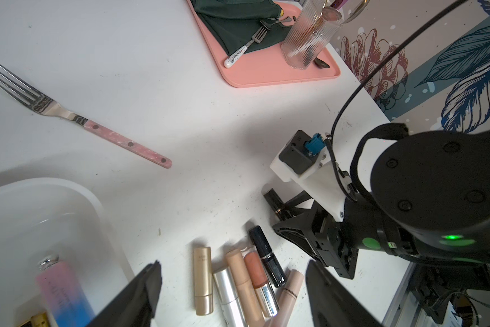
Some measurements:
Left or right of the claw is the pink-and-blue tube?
Left
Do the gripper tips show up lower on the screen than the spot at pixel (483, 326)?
No
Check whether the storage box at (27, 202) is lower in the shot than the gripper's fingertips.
No
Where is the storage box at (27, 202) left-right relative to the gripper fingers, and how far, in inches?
Left 7.2 inches
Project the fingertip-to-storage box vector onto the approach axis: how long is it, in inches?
2.8 inches
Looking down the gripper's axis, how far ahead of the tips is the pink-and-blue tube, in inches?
1.5 inches
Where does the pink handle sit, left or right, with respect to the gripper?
Left
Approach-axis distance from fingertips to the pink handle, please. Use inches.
6.7 inches
